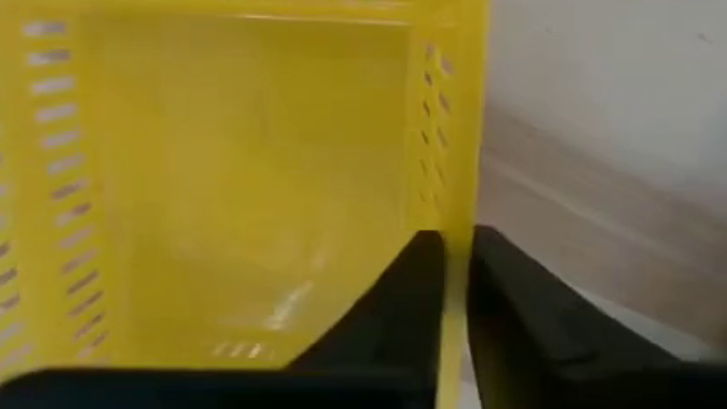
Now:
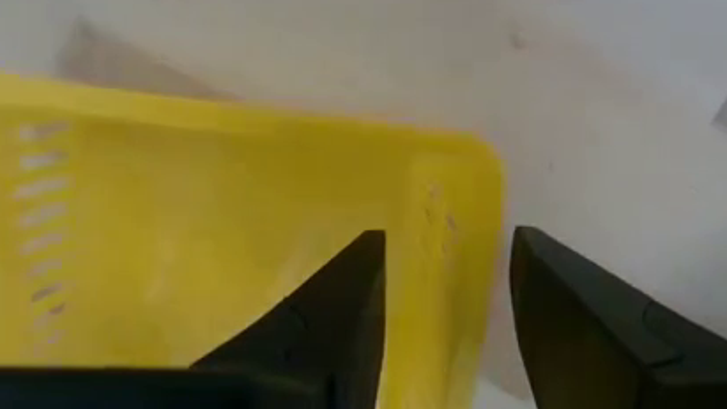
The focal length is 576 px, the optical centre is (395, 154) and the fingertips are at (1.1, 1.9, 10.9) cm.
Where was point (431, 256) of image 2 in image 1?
[430, 120]
